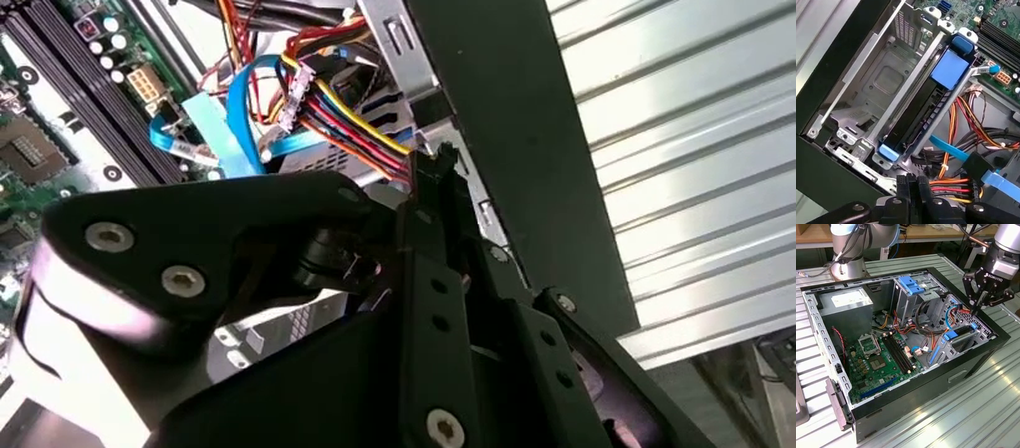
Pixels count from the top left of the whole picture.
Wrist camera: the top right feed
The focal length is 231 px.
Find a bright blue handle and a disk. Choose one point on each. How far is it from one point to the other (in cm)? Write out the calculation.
Bright blue handle: pixel (950, 67), depth ≈ 18.5 cm
Disk: pixel (915, 120), depth ≈ 19.0 cm
Difference across the image ≈ 5.1 cm
Depth difference = 19.0 - 18.5 = 0.5 cm
Total distance = sqrt(difference across the image^2 + depth difference^2) = sqrt(5.1^2 + 0.5^2) = 5.1 cm
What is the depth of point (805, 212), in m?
0.35
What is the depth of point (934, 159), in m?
0.27
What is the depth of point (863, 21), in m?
0.17
